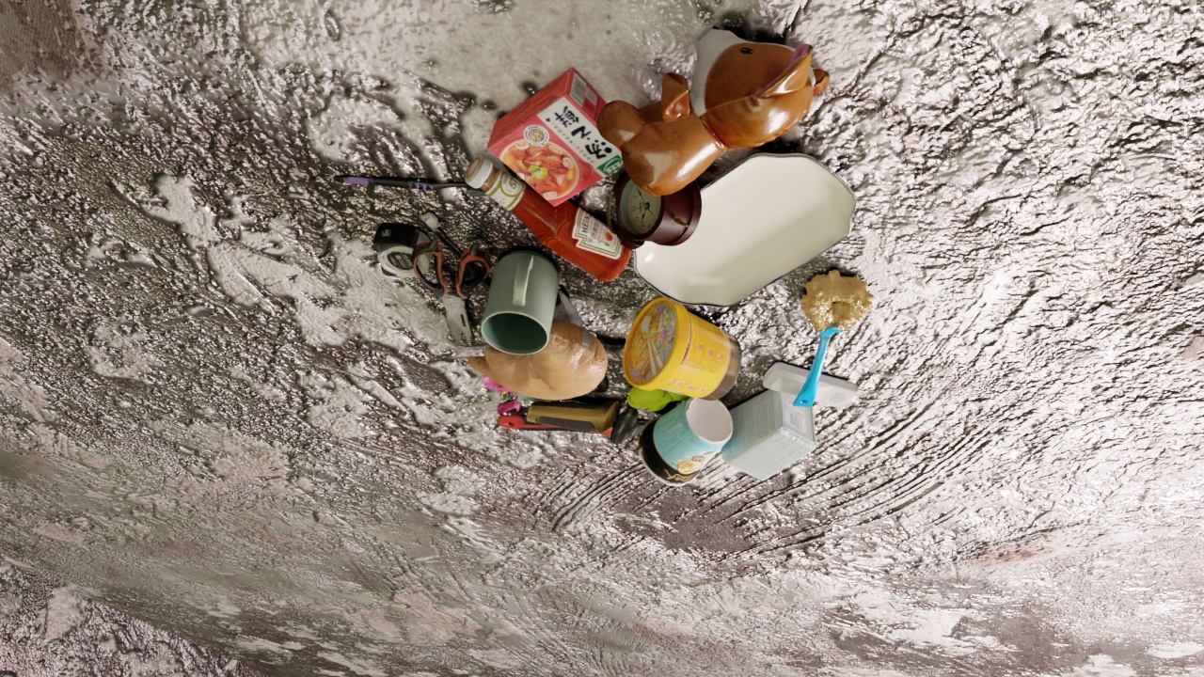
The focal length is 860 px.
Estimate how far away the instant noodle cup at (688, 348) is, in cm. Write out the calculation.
Edge pixels: (623, 350), (741, 350)
Physical span across the line of sight ~ 15.0 cm
Span in the image = 741 - 623 = 118 px
Depth = focal length * physical span / span in the image = 860 * 15.0 / 118 = 109.3 cm
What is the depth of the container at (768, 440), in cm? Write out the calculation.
Edge pixels: (724, 446), (816, 446)
Physical span across the line of sight ~ 13.2 cm
Span in the image = 816 - 724 = 92 px
Depth = focal length * physical span / span in the image = 860 * 13.2 / 92 = 123.4 cm
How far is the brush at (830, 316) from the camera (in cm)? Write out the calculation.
Edge pixels: (864, 282), (793, 404)
Physical span across the line of sight ~ 17.9 cm
Span in the image = sqrt((864 - 793)**2 + (404 - 282)**2) = 141 px
Depth = focal length * physical span / span in the image = 860 * 17.9 / 141 = 109.2 cm
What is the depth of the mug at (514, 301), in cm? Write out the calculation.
Edge pixels: (533, 250), (510, 354)
Physical span across the line of sight ~ 12.7 cm
Span in the image = sqrt((533 - 510)**2 + (354 - 250)**2) = 107 px
Depth = focal length * physical span / span in the image = 860 * 12.7 / 107 = 102.1 cm
